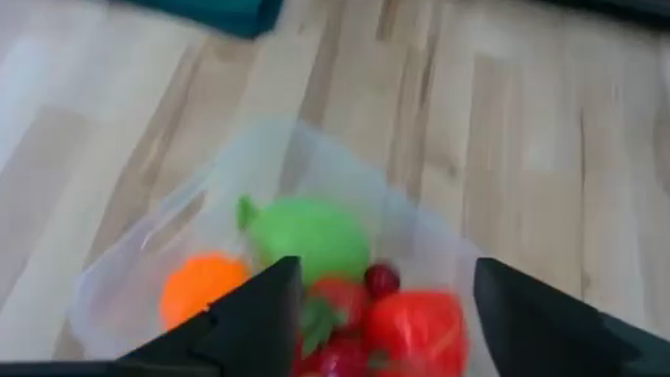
farther from camera (the surface at (23, 326) vs the surface at (623, 112)): the surface at (623, 112)
the surface at (106, 264) range from camera: 265 mm
farther from viewpoint the surface at (247, 268) vs the surface at (537, 143): the surface at (537, 143)
the surface at (24, 331) camera depth: 245 mm
estimated depth of the surface at (435, 129): 331 mm
the surface at (106, 264) to the surface at (24, 331) dist: 54 mm
